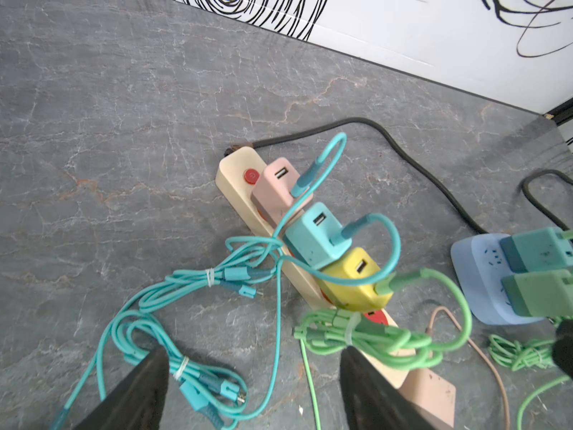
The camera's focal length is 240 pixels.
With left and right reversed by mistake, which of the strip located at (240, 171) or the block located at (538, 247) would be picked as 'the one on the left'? The block.
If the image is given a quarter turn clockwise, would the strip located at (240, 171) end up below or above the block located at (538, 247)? Above.
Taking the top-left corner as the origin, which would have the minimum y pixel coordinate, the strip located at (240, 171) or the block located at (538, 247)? The strip.
